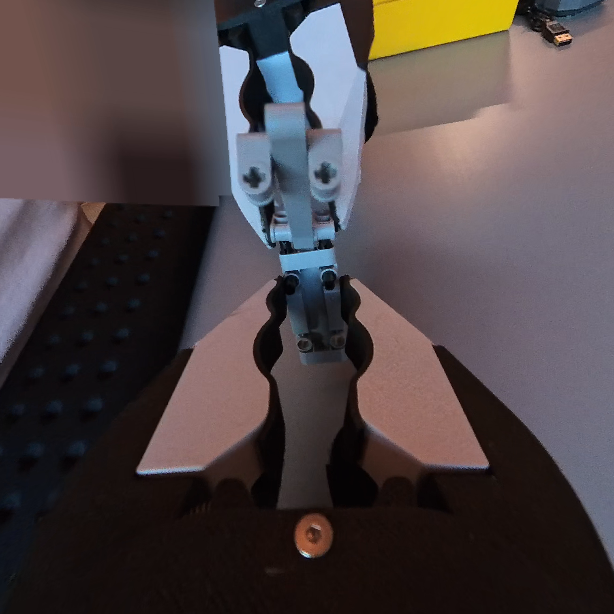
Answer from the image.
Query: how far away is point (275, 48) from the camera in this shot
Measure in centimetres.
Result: 16.7
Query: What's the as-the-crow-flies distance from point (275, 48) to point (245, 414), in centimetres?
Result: 18.1
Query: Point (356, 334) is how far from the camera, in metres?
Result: 0.104
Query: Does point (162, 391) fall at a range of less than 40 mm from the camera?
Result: No
